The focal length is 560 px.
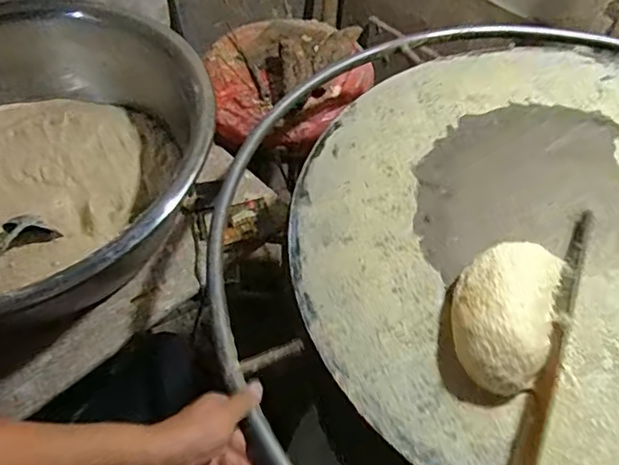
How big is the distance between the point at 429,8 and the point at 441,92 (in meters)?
0.591

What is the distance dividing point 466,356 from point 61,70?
85.8 centimetres

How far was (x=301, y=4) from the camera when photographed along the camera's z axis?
1.378m

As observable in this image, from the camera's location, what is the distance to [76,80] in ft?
3.326

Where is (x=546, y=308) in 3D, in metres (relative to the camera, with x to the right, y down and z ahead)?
(0.221, 0.071, 0.526)

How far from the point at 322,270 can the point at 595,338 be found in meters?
0.274

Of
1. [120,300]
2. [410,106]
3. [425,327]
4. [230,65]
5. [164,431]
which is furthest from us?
[230,65]

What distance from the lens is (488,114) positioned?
2.419 feet

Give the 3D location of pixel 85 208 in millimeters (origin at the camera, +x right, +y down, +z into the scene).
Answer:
(-353, -38, 889)

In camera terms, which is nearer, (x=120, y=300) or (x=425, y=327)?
(x=425, y=327)

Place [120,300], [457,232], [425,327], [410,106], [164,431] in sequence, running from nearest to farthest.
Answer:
[164,431] < [425,327] < [457,232] < [410,106] < [120,300]

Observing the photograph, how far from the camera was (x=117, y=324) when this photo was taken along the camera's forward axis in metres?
0.801

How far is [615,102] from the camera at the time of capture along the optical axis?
0.736 m

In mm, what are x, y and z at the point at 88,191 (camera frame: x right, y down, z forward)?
(-353, -65, 901)

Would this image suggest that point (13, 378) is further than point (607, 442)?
Yes

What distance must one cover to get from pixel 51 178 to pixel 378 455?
676 millimetres

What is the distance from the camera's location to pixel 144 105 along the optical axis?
101.5cm

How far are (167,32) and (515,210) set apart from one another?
0.611 metres

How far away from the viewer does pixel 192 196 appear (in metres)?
0.924

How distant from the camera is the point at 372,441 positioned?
85.6 cm

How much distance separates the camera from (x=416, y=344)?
0.548 m

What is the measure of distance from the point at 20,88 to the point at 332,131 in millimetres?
637

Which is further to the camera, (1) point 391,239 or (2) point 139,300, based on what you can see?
(2) point 139,300
